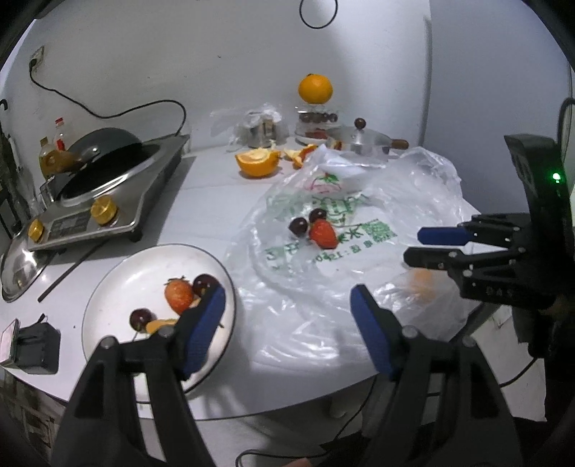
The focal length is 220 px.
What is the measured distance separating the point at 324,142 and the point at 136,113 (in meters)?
0.589

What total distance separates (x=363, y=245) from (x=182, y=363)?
26.1cm

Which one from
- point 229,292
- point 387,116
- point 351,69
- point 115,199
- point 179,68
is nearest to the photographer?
point 229,292

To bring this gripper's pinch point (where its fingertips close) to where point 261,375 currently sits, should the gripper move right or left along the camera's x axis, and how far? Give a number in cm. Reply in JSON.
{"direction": "left", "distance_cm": 2.0}

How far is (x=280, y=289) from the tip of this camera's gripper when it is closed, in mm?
101

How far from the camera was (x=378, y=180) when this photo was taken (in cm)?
32.5

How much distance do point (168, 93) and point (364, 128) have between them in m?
0.574

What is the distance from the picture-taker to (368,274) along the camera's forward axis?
9.54 inches

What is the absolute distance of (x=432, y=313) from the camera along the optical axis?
7.46 inches

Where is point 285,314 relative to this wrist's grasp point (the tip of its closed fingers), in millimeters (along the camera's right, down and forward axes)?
(0, 46, 75)

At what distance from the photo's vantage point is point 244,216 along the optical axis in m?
0.342

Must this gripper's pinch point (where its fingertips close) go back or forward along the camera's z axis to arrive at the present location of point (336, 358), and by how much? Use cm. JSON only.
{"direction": "forward", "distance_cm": 3.7}

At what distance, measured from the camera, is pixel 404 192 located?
309 millimetres

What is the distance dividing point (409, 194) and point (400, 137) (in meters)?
0.680

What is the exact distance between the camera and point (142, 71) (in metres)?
0.424

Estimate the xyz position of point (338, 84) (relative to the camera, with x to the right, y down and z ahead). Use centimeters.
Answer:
(18.1, -50.7, 61.7)

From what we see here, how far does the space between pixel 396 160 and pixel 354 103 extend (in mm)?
530

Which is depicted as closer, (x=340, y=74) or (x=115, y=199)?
(x=115, y=199)

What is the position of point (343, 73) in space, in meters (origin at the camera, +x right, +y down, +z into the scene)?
(0.199, -0.544, 0.595)

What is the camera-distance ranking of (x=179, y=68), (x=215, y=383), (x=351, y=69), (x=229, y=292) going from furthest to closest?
(x=351, y=69) > (x=179, y=68) > (x=229, y=292) > (x=215, y=383)

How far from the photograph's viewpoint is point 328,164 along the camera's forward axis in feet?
0.985

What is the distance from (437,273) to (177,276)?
32.4cm

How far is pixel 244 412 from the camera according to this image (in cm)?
13.1

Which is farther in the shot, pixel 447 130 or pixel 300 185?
pixel 447 130

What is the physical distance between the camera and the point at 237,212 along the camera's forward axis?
1.150ft

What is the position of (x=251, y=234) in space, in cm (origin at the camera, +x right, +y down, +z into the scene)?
(-3.9, 0.2, 24.5)
